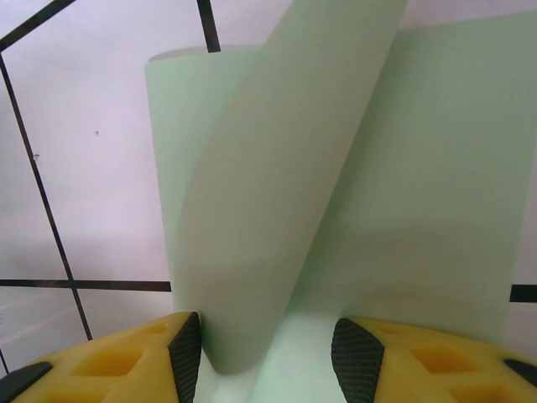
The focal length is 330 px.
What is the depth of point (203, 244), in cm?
8.9
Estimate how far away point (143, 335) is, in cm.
7.5
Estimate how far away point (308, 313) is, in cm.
7.9
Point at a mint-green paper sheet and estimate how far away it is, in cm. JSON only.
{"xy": [414, 245], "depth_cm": 6.6}
